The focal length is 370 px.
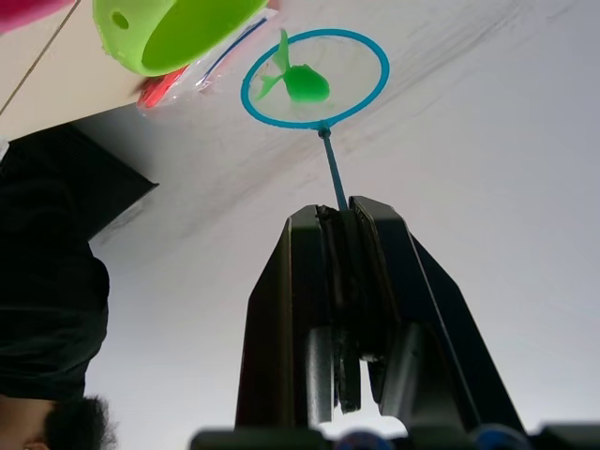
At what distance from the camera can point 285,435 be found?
0.178 ft

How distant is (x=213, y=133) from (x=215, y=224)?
0.235 m

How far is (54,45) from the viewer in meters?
0.314

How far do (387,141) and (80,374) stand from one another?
876mm

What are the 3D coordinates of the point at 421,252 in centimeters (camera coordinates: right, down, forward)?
(2.4, 0.6, 7.2)

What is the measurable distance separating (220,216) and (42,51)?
671 mm

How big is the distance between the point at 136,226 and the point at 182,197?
162 mm

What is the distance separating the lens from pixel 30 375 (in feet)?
2.618

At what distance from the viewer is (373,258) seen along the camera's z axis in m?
0.070

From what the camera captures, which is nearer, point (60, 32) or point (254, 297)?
point (254, 297)

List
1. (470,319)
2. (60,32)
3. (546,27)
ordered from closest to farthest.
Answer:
(470,319) < (60,32) < (546,27)

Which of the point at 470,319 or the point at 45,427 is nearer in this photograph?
the point at 470,319

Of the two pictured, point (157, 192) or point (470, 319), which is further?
point (157, 192)

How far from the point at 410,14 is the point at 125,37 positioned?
2.351 feet

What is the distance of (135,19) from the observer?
0.138 metres

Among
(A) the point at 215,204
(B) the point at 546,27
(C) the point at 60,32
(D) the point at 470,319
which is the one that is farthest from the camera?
(A) the point at 215,204

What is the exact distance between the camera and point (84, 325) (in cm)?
84.0

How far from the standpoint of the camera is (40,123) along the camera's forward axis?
1.417 ft

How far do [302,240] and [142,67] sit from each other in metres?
0.141

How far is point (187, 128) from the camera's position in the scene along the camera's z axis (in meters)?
0.944

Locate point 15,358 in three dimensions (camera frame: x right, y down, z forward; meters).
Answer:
(-0.622, 0.298, 0.791)

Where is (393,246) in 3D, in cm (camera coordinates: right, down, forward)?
(1.8, 0.5, 7.0)

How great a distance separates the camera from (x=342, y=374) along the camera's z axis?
0.223 feet
